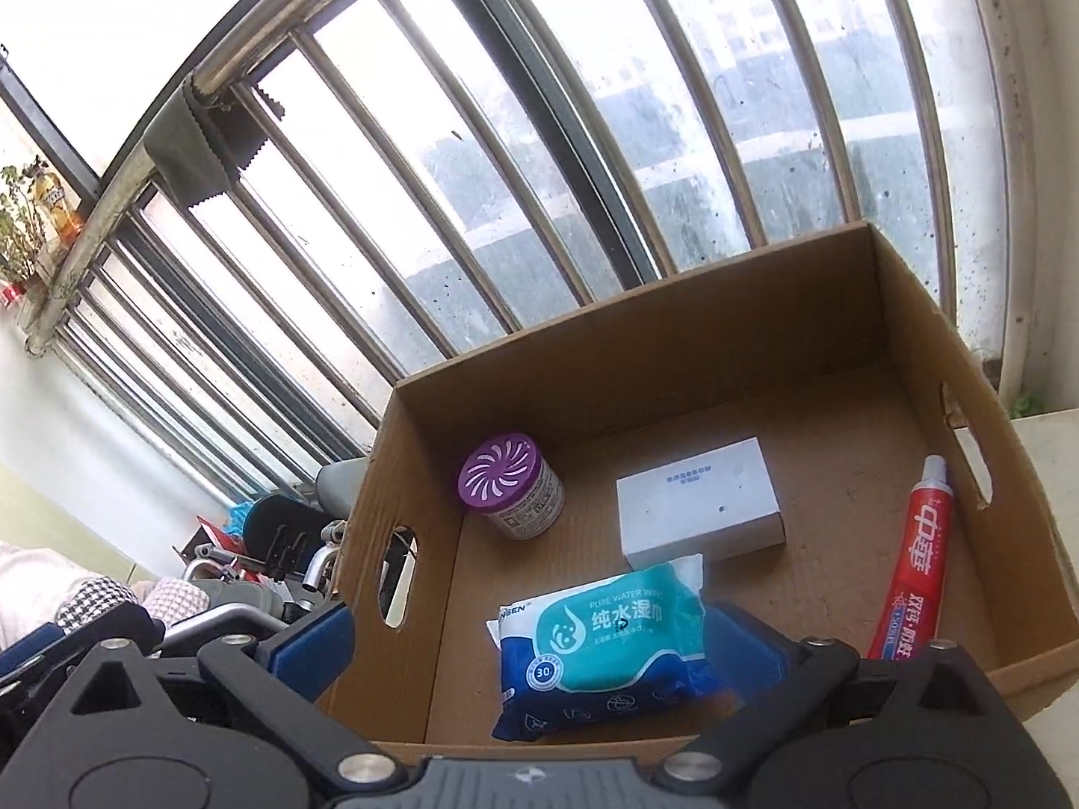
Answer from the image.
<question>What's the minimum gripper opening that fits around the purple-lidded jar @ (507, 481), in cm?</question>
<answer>Approximately 7.8 centimetres</answer>
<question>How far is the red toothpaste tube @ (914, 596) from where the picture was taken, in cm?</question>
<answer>Approximately 22.2 centimetres</answer>
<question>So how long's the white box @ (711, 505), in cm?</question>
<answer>Approximately 9.2 centimetres</answer>
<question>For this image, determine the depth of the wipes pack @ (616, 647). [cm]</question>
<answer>Approximately 25.3 centimetres</answer>
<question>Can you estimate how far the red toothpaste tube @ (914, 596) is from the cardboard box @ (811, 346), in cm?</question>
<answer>Approximately 18.3 centimetres</answer>
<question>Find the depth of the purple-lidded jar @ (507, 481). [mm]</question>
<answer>Approximately 381 millimetres</answer>
